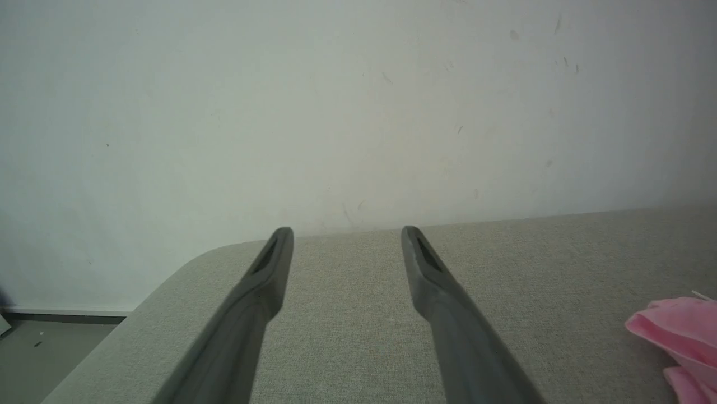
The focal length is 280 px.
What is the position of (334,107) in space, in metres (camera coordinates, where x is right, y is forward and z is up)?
(-0.039, 0.478, 0.151)

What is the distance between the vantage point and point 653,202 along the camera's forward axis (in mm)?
483

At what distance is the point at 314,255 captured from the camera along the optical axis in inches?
16.25

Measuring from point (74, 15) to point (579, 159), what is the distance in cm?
92.5

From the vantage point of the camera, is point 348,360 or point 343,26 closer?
point 348,360

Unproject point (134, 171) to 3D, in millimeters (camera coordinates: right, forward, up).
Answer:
(-479, 579, 49)

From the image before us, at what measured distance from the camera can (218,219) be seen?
616 mm

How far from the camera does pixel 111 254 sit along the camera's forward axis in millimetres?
703

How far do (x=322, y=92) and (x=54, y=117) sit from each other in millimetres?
578

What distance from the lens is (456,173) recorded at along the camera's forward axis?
50.9cm

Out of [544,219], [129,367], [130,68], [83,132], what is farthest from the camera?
[83,132]

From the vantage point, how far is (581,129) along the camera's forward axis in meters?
0.449

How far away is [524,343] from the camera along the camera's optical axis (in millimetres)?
211

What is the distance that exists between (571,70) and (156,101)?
0.718 meters

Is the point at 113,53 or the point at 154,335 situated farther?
the point at 113,53

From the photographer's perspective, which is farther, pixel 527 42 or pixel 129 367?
pixel 527 42

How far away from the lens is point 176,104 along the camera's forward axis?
0.504m

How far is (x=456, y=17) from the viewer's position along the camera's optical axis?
1.313 feet

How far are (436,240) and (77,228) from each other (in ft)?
2.884

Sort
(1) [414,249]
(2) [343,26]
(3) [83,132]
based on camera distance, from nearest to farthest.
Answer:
(1) [414,249], (2) [343,26], (3) [83,132]

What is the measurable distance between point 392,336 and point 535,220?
26.3cm

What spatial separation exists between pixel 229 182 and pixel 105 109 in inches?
10.94

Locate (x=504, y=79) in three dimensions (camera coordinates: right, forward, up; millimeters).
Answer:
(236, 430, 183)
